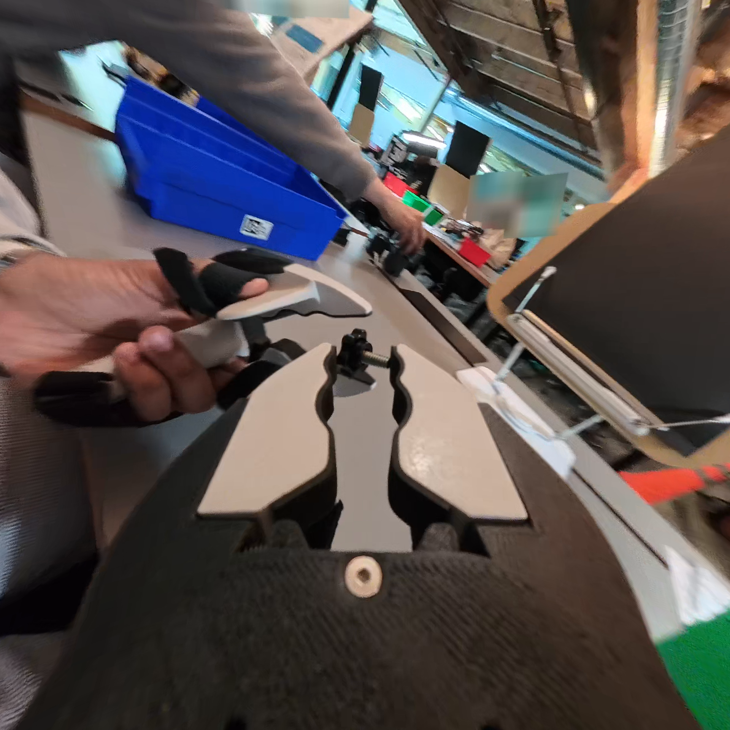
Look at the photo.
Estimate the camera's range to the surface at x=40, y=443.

25.4 cm

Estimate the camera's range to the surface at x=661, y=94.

296.2 cm

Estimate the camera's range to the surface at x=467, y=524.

6.3 cm

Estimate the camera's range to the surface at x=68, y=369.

16.1 cm

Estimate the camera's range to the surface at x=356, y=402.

34.5 cm

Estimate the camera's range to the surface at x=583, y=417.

324.3 cm

